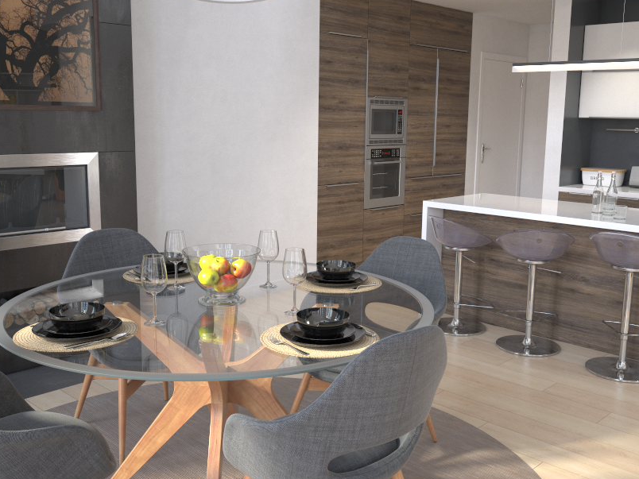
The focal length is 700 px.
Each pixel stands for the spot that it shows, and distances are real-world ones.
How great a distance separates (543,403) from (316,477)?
208 centimetres

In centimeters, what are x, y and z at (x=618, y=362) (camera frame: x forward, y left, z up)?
(405, -173, -71)

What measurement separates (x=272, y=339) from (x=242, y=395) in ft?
1.82

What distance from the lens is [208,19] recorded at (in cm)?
493

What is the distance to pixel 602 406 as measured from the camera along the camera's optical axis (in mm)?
3559

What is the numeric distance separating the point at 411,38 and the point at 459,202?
7.50ft

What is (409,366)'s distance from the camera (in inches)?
71.9

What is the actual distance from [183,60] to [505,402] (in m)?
3.05

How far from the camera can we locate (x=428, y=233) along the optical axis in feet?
16.5

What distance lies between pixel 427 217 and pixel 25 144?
2.64m

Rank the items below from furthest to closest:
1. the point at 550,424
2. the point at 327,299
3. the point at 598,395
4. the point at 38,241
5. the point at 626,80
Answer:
1. the point at 626,80
2. the point at 38,241
3. the point at 598,395
4. the point at 550,424
5. the point at 327,299

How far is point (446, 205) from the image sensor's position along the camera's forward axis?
15.9 ft

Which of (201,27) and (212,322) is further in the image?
(201,27)

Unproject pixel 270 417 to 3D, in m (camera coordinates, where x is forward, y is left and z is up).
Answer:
(2.59, 0.18, -0.65)

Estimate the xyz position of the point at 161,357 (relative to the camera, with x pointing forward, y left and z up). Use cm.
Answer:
(195, 43, -32)

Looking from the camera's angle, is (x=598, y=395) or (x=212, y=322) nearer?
(x=212, y=322)

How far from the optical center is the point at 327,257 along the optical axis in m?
6.12

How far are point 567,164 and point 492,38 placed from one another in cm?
202

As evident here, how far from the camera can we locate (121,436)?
9.53 ft

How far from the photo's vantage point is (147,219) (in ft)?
15.7

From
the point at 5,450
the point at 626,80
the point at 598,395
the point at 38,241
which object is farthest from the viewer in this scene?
the point at 626,80

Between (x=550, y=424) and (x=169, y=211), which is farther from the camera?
(x=169, y=211)

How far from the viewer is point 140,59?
4595 millimetres
